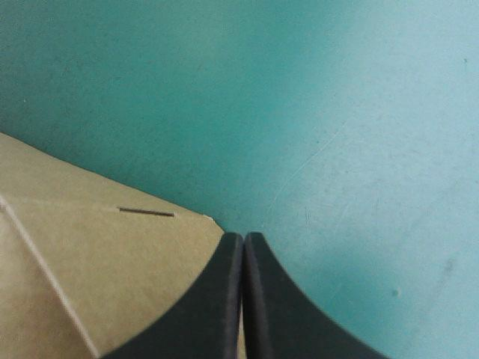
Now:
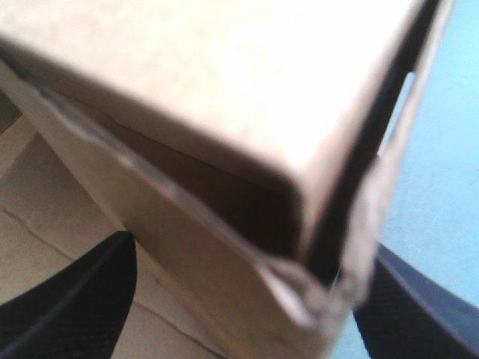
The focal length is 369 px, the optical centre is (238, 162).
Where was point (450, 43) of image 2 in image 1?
out of view
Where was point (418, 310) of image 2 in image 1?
on the gripper
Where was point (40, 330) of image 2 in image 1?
on the gripper
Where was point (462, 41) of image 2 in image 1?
out of view
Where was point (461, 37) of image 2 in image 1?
out of view
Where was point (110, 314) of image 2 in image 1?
on the gripper
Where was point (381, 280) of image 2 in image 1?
on the gripper
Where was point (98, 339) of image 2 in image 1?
on the gripper
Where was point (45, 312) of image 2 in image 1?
on the gripper
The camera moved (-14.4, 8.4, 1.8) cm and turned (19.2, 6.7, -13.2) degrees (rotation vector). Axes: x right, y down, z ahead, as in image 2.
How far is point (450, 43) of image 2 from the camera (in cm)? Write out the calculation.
In image 1: out of view, so can't triangulate
Depth by eye ≈ 32.6 cm
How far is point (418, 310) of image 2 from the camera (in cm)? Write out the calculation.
In image 1: it moves with the camera, so can't triangulate
Depth by eye ≈ 8.0 cm
